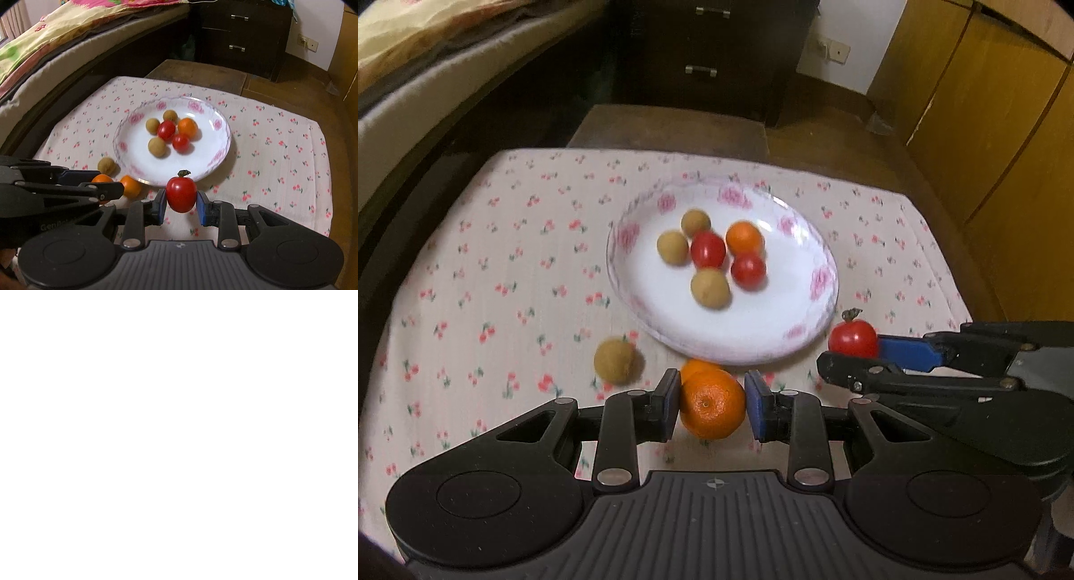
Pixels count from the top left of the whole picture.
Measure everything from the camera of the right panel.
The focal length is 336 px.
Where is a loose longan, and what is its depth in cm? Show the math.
Location: (618, 360)
Opposite edges: (594, 356), (634, 364)
Span in pixels = √((634 − 594)² + (364 − 356)²) = 41 px
Real span ≈ 2.7 cm
Depth = focal length × real span ÷ span in pixels = 336 × 2.7 ÷ 41 = 22.1 cm
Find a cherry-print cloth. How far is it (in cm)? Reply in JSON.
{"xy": [492, 277], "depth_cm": 24.4}
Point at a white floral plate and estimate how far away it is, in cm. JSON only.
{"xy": [752, 332], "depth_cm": 25.7}
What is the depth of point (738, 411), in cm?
14.4
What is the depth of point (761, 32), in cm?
73.0
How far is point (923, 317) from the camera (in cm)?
30.9
